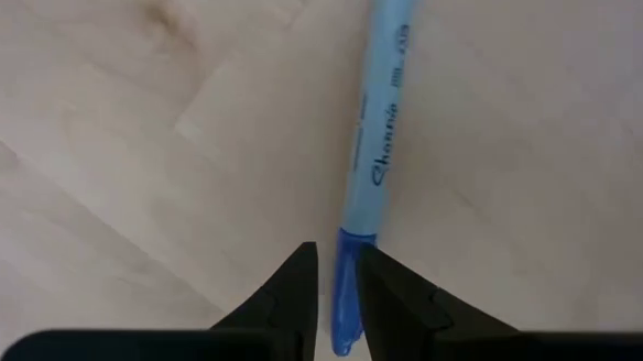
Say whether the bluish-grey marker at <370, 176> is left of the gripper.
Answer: no
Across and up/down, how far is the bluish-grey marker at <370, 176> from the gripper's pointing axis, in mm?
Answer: right by 11 millimeters, then up by 23 millimeters
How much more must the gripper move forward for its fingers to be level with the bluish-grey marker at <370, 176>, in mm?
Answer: approximately 8 millimeters
